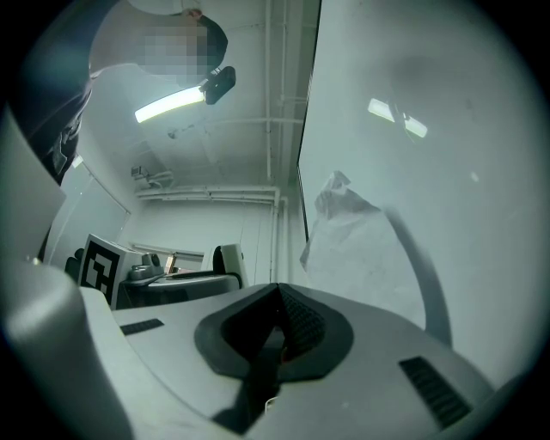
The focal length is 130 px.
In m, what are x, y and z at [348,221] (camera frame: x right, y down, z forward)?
(0.064, 0.002, 0.108)

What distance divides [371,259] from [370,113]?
0.14 metres

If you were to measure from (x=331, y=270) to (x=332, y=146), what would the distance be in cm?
19.3

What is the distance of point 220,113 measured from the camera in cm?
171.6

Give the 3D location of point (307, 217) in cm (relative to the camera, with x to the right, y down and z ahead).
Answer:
(8.4, -0.4, 35.9)

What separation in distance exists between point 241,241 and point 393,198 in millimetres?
2146

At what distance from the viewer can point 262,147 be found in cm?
226.6

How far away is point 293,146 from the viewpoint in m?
2.10

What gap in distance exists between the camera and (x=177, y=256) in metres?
2.07

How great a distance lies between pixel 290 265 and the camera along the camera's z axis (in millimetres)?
1816

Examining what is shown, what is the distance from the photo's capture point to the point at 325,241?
17.0 cm

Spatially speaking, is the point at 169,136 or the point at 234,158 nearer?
the point at 169,136

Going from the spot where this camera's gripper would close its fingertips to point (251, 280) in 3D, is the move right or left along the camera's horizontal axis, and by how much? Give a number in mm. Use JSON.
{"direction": "left", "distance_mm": 368}

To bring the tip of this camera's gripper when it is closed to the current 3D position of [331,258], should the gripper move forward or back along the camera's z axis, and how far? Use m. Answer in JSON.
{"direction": "forward", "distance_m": 0.050}

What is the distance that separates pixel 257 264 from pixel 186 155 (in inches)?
105.10

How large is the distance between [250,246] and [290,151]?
1.74 meters

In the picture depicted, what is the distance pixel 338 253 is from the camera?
13.6cm

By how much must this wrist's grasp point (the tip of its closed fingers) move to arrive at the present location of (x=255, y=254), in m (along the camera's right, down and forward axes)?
(-0.330, 0.497, 1.857)

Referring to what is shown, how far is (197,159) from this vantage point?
2.40 m

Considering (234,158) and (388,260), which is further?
(234,158)

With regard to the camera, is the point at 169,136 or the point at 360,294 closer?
the point at 360,294

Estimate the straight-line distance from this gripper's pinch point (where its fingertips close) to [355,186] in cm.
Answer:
13.6

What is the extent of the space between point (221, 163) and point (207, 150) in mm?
395

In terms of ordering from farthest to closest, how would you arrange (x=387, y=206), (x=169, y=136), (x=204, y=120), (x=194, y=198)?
(x=194, y=198) → (x=204, y=120) → (x=169, y=136) → (x=387, y=206)

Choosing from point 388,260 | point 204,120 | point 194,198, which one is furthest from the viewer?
point 194,198

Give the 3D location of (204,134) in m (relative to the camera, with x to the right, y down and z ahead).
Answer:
(-1.202, -1.395, 1.747)

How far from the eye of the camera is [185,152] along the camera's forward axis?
2237 millimetres
